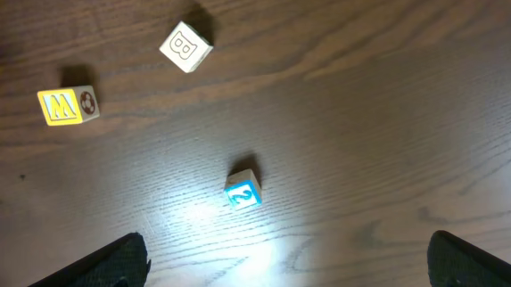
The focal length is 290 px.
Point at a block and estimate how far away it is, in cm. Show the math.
Position in the image: (185, 47)
Edge pixels: (170, 34), (201, 61)
Size in the image = sqrt((201 - 170)**2 + (61 - 34)**2) = 41 px
Actual size ~ 3.2 cm
Depth = focal length * actual size / size in the image = 290 * 3.2 / 41 = 22.6 cm
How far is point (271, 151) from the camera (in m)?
0.305
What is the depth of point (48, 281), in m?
0.066
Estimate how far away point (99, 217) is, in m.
0.311
